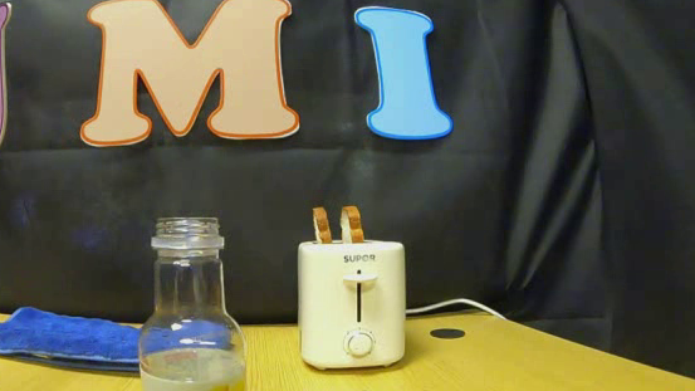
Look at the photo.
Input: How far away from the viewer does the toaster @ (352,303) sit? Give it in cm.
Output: Estimated at 50.3cm.
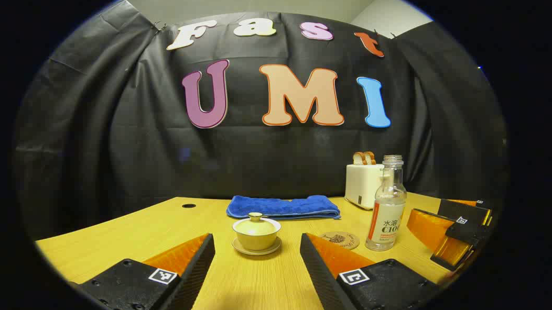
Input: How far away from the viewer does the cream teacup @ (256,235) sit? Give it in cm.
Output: Estimated at 23.2cm.
